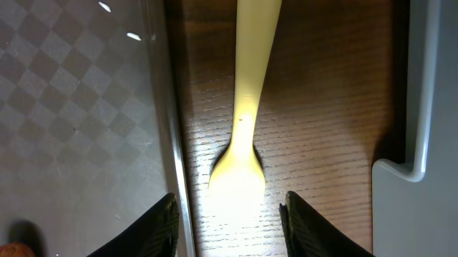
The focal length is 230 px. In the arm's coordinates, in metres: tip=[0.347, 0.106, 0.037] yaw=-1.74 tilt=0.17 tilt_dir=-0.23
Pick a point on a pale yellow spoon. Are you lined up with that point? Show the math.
Pale yellow spoon: at (237, 182)
Where the gripper would land: (226, 165)
Offset right in the image ~ 0.007 m
Offset up in the image ~ -0.011 m
Image right, in the arm's axes = (cos(yaw), sin(yaw)) = (cos(-1.74), sin(-1.74)) = (-0.168, -0.986)
Image up, in the arm's axes = (-sin(yaw), cos(yaw)) = (0.986, -0.168)
Move = offset right * image right + offset up * image up = 0.007 * (-0.168, -0.986) + (-0.011) * (0.986, -0.168) = (-0.012, -0.005) m
Target = tip + move = (0.347, 0.106) + (-0.012, -0.005) = (0.335, 0.101) m
Distance to move = sqrt((-0.012)**2 + (-0.005)**2) = 0.013 m
Lined up (within 0.02 m)? 0.013 < 0.02, so yes
